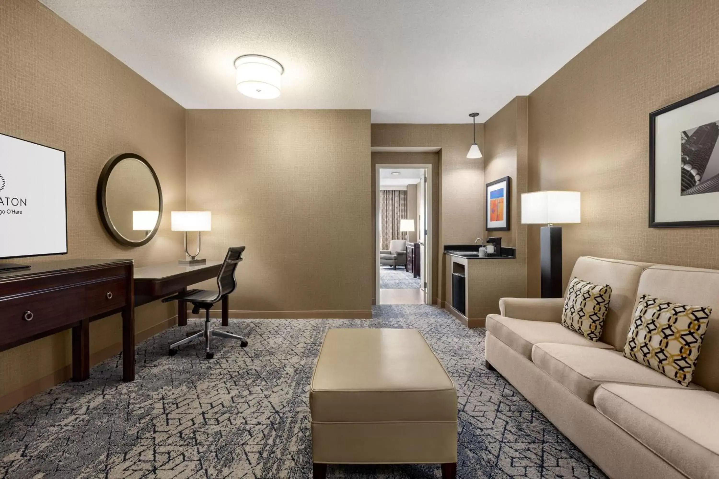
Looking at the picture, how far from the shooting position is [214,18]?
7.74 feet

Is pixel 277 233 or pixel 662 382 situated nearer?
pixel 662 382

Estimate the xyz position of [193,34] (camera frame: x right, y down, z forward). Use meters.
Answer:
(-1.31, -1.62, 2.54)

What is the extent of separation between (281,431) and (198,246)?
2.97m

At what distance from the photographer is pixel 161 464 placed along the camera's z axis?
1.54 meters

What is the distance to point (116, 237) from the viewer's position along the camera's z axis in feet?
9.61

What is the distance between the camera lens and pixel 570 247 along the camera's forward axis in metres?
3.05

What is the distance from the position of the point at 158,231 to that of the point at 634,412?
4.12 meters

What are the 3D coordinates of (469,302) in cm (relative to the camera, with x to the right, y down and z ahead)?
(131, 75, 383)

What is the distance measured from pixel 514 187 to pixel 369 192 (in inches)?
68.8

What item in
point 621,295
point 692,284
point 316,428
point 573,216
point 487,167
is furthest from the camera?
point 487,167

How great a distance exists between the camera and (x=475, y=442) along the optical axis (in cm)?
170

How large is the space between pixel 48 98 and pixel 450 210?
14.2 ft

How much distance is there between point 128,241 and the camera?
3051 mm

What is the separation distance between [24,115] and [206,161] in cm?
199

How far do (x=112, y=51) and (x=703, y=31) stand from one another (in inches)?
170

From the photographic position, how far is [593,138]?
2.71m

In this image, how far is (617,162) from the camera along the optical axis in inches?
97.7

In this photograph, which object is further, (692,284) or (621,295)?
(621,295)

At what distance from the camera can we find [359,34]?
2559 millimetres

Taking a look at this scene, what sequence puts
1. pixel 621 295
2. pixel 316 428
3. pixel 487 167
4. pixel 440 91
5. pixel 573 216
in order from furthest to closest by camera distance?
pixel 487 167 > pixel 440 91 > pixel 573 216 > pixel 621 295 > pixel 316 428

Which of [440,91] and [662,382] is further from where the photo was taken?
[440,91]

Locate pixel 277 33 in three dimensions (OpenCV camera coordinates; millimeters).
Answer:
(-645, -1617, 2525)
